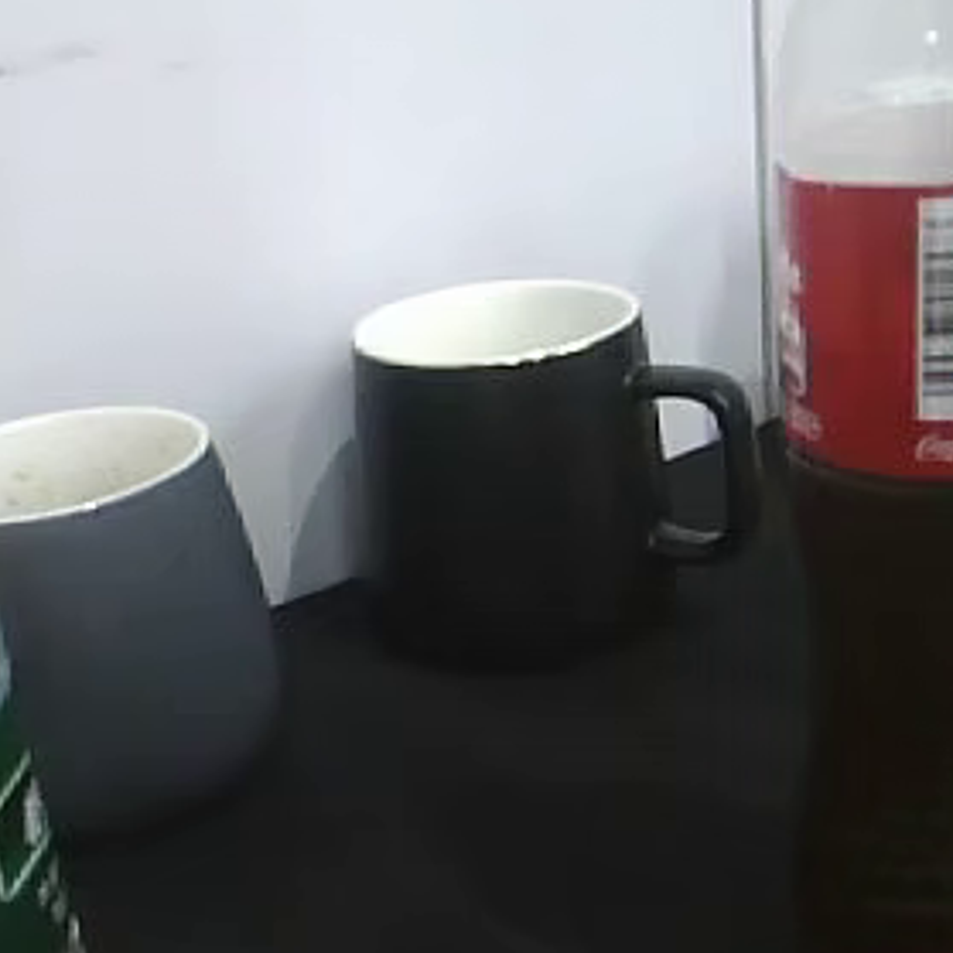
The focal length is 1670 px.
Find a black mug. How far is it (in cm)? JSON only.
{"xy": [531, 544], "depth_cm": 43.3}
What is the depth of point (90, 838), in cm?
38.4
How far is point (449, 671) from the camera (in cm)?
44.7
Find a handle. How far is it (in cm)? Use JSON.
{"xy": [681, 544], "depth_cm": 44.6}
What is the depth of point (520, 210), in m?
0.52
